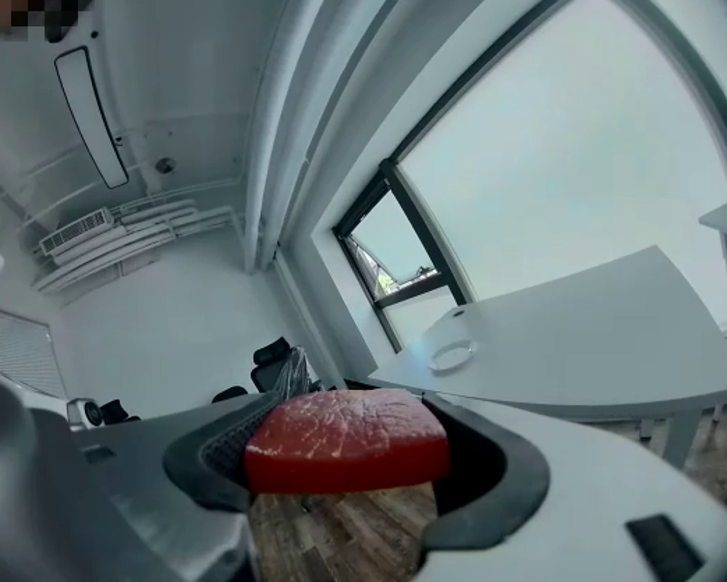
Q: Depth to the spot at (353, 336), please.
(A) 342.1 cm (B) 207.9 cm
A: (B) 207.9 cm
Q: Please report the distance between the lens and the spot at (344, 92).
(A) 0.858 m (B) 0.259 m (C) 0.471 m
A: (A) 0.858 m
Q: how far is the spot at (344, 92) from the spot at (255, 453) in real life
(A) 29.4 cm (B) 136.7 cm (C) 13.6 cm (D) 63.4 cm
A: (B) 136.7 cm
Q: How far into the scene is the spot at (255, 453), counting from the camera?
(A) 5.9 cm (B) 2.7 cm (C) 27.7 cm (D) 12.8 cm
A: (A) 5.9 cm
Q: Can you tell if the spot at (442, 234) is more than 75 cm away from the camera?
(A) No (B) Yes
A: (B) Yes
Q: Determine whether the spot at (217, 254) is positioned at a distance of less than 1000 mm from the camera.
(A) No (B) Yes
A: (A) No
